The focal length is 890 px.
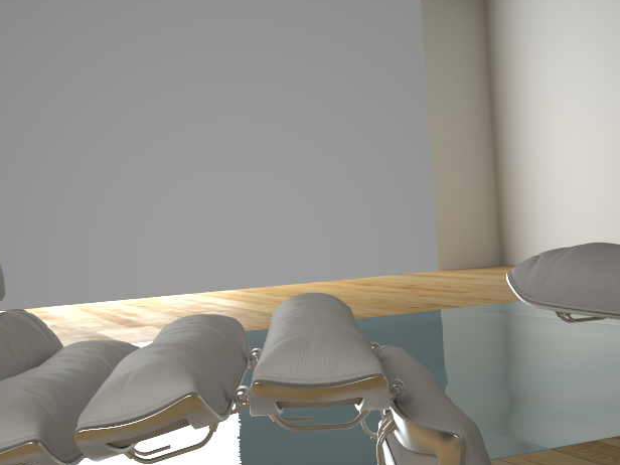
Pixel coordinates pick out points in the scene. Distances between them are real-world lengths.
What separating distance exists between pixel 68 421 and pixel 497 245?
7.35 m

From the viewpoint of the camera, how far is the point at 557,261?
1290 mm

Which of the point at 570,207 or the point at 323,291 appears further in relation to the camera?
the point at 570,207

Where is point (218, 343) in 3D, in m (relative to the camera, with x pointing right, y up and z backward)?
(-0.11, -0.14, -1.08)

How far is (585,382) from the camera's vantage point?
99.8 inches

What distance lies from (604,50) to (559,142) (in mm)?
820

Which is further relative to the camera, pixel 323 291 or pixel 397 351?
pixel 323 291

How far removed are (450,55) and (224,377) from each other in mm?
7166

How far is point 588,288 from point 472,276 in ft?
18.8

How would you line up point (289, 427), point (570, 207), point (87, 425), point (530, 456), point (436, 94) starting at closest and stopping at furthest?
point (87, 425)
point (289, 427)
point (530, 456)
point (570, 207)
point (436, 94)

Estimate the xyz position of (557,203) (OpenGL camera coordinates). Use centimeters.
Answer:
(197, 23, -734)

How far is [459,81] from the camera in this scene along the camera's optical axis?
25.8ft

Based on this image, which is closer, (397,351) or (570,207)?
(397,351)

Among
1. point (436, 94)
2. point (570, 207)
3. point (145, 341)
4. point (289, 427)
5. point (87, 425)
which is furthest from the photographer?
point (436, 94)

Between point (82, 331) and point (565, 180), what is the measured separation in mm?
4261

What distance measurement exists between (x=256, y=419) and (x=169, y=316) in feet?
9.51

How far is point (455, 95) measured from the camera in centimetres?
784

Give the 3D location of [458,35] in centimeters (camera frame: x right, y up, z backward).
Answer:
(128, 171, -786)

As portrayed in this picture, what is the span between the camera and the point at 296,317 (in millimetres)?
940

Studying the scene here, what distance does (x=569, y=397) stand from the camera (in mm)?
2361

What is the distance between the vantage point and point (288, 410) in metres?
2.37

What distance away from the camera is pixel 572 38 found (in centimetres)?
706

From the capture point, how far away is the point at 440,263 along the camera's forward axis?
7.74 meters
